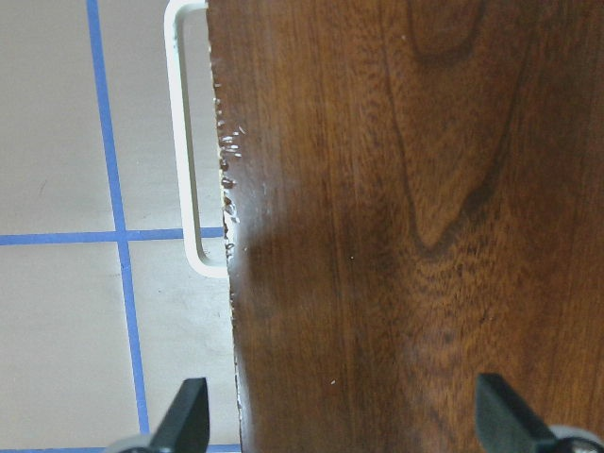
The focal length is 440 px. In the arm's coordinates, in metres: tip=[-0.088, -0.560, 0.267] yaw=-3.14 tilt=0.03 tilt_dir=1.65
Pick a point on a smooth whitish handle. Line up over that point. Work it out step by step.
Smooth whitish handle: at (184, 142)
Spot straight below the gripper: (329, 325)
Offset right in the picture ≈ -0.081 m
Offset up in the picture ≈ 0.095 m
Picture right, in the arm's axes = (cos(yaw), sin(yaw)) = (cos(-3.14), sin(-3.14)) = (-1.000, -0.002)
Picture up, in the arm's axes = (-sin(yaw), cos(yaw)) = (0.002, -1.000)
Move = offset right * picture right + offset up * picture up = -0.081 * (-1.000, -0.002) + 0.095 * (0.002, -1.000) = (0.081, -0.095) m
Goal = tip + move = (-0.088, -0.560) + (0.081, -0.095) = (-0.007, -0.655) m
Length of the move = sqrt(0.081^2 + (-0.095)^2) = 0.125 m
Lined up to begin with (within 0.02 m)? 0.125 >= 0.02, so no
